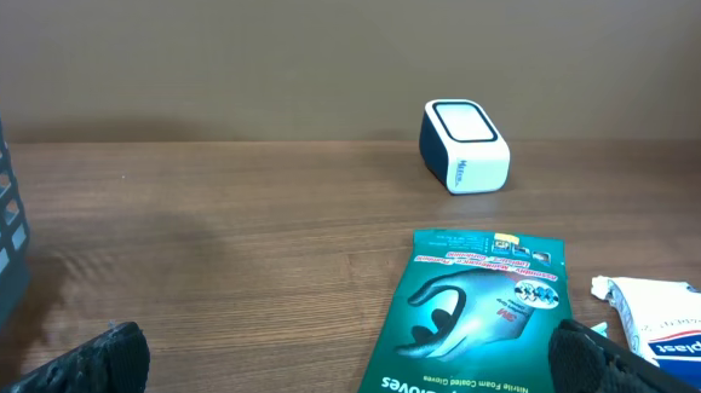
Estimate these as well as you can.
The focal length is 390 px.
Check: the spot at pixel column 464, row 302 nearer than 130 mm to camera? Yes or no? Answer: No.
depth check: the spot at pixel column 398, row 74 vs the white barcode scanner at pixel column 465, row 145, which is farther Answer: The spot at pixel column 398, row 74.
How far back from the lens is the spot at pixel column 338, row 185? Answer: 511 mm.
